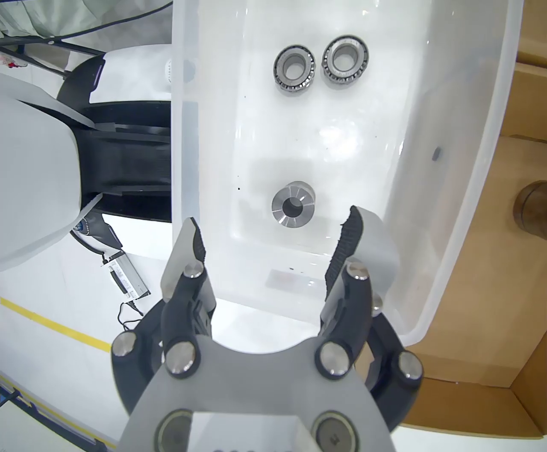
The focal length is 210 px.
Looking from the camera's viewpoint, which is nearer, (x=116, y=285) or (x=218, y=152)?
(x=218, y=152)

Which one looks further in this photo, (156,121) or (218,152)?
(156,121)

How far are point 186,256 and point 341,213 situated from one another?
0.557 ft

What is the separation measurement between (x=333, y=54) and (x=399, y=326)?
22.5 centimetres

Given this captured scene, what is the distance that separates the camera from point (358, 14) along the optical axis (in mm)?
166

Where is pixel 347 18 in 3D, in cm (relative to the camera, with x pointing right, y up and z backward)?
(7.3, 17.8, -16.9)

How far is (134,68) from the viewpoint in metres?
0.46

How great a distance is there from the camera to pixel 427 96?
165mm

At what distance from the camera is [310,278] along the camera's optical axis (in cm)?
19.5

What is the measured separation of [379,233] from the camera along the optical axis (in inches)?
3.68

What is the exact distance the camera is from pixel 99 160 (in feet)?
1.73

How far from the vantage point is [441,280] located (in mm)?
121

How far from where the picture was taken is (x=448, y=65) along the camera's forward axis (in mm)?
137

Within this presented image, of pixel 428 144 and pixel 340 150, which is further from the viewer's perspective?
pixel 340 150

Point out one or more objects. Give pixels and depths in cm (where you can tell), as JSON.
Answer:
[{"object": "silver bushing", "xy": [292, 209], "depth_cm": 17.9}, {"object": "clear bin", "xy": [482, 149]}]

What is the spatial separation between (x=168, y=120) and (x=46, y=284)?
4.808ft

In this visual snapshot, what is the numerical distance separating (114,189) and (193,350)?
25.90 inches

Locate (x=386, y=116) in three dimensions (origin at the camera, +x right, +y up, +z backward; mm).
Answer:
(112, 93, -182)
